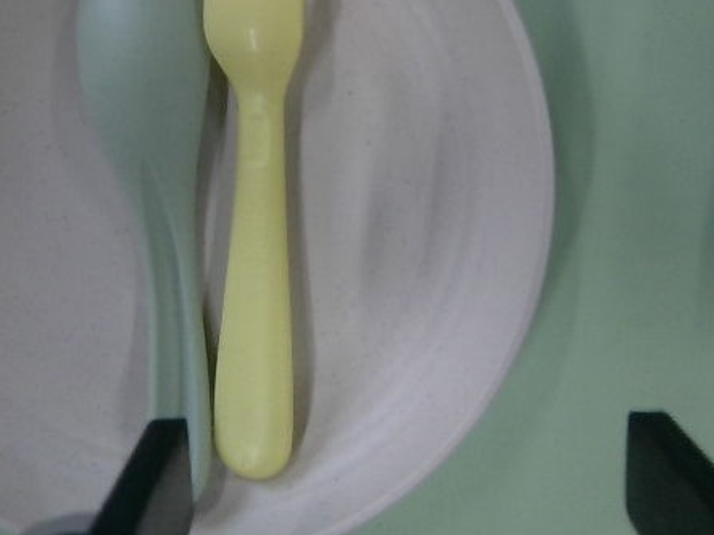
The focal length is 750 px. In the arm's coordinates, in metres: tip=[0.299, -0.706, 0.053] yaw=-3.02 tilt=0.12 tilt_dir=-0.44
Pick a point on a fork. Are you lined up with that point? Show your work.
Fork: pixel (253, 7)
Where the gripper would land: (409, 379)
Offset right in the picture: about -0.035 m
Offset up in the picture: about 0.096 m
Picture right, in the arm's axes = (cos(yaw), sin(yaw)) = (cos(-3.02), sin(-3.02)) = (-0.993, -0.121)
Picture up, in the arm's axes = (-sin(yaw), cos(yaw)) = (0.121, -0.993)
Move = offset right * picture right + offset up * picture up = -0.035 * (-0.993, -0.121) + 0.096 * (0.121, -0.993) = (0.046, -0.091) m
Target = tip + move = (0.299, -0.706) + (0.046, -0.091) = (0.345, -0.797) m
Length of the move = sqrt(0.046^2 + (-0.091)^2) = 0.102 m
Lined up (within 0.02 m)? 0.102 >= 0.02, so no
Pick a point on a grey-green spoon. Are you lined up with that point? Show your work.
Grey-green spoon: pixel (142, 55)
Where the gripper would land: (409, 379)
Offset right in the picture: about -0.065 m
Offset up in the picture: about 0.087 m
Picture right, in the arm's axes = (cos(yaw), sin(yaw)) = (cos(-3.02), sin(-3.02)) = (-0.993, -0.121)
Picture up, in the arm's axes = (-sin(yaw), cos(yaw)) = (0.121, -0.993)
Move = offset right * picture right + offset up * picture up = -0.065 * (-0.993, -0.121) + 0.087 * (0.121, -0.993) = (0.075, -0.079) m
Target = tip + move = (0.299, -0.706) + (0.075, -0.079) = (0.374, -0.785) m
Length of the move = sqrt(0.075^2 + (-0.079)^2) = 0.109 m
Lined up (within 0.02 m)? 0.109 >= 0.02, so no
